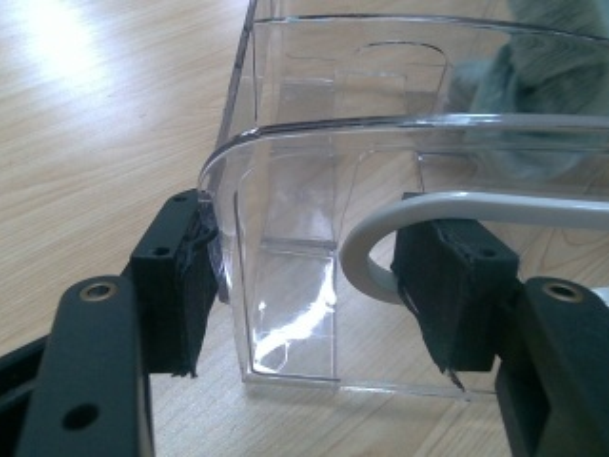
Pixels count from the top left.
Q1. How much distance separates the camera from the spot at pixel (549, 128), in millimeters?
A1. About 89 mm

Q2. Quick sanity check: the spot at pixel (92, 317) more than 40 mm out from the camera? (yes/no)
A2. Yes

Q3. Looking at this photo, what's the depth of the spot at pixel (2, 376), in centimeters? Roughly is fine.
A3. About 6 cm

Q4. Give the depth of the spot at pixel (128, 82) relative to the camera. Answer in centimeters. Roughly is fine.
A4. About 31 cm

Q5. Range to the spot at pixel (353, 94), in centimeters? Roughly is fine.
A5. About 31 cm

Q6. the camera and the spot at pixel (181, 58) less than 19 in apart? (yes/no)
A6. Yes

